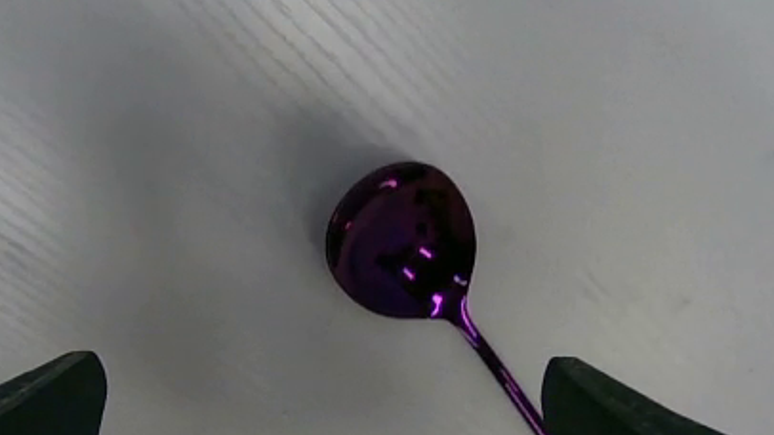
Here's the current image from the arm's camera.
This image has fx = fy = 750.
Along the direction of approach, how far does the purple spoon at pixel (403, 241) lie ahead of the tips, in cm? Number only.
4.0
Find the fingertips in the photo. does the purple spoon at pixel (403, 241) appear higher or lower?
higher
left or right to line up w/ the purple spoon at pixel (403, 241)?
right
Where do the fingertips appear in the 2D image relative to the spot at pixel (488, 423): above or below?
above
